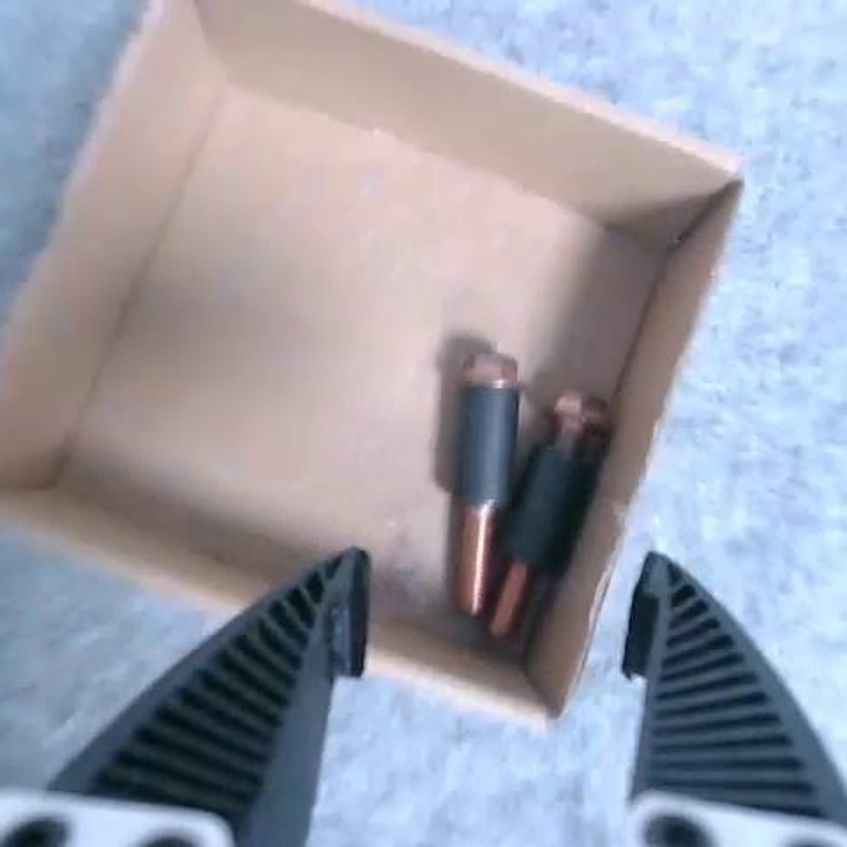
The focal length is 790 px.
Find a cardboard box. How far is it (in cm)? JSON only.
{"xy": [320, 198], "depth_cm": 24.0}
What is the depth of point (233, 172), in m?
0.24
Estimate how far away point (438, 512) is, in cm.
23.3
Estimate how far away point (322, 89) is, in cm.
22.5
